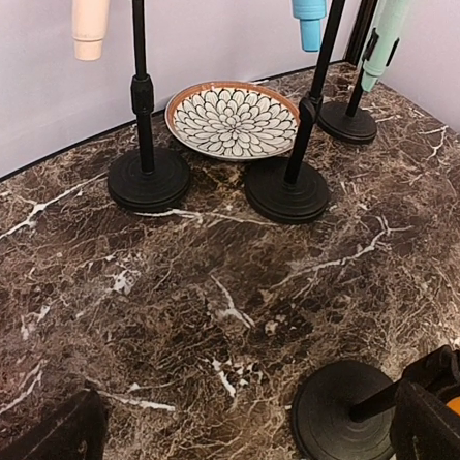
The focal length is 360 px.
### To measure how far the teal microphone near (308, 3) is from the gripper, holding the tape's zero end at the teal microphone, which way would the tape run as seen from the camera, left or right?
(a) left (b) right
(a) left

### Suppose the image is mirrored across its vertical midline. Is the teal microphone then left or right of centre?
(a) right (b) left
(b) left

